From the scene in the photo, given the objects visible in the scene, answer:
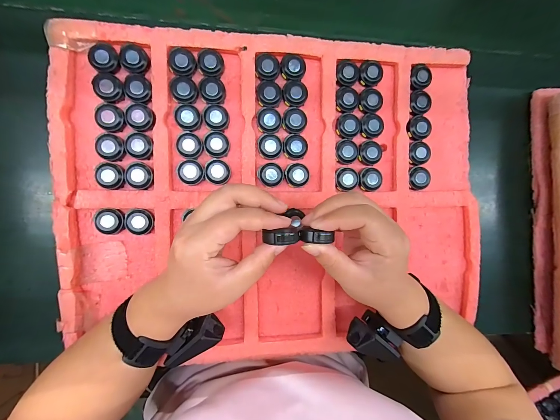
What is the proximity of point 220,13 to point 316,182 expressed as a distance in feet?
0.819

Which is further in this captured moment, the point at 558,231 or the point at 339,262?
the point at 558,231

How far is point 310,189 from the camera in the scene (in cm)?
32.8

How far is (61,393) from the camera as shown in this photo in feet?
0.760

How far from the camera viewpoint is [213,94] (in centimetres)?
29.8

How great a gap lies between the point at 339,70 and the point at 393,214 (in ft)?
0.634

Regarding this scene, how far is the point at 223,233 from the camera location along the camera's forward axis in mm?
182

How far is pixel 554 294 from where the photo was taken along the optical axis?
0.357 meters

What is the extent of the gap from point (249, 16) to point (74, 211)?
0.320m

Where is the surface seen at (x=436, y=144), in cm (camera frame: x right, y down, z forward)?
(21.0, -8.7, 34.9)

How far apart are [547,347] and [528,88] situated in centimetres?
37.4

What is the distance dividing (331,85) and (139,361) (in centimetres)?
35.3

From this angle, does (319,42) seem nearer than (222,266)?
No

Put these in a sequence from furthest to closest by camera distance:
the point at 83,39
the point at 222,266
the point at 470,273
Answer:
1. the point at 470,273
2. the point at 83,39
3. the point at 222,266

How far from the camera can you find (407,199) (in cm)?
33.0

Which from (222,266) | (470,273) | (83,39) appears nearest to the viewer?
(222,266)

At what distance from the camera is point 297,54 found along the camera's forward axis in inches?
12.27

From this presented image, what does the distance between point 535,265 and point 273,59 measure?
1.521ft

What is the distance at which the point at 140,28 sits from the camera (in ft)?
0.937

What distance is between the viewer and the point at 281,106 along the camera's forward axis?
12.57 inches

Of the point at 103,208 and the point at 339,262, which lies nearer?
the point at 339,262

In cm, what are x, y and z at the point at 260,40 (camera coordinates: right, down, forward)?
(-2.2, -19.6, 30.3)

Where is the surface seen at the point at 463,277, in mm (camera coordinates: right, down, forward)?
(247, 90, 348)
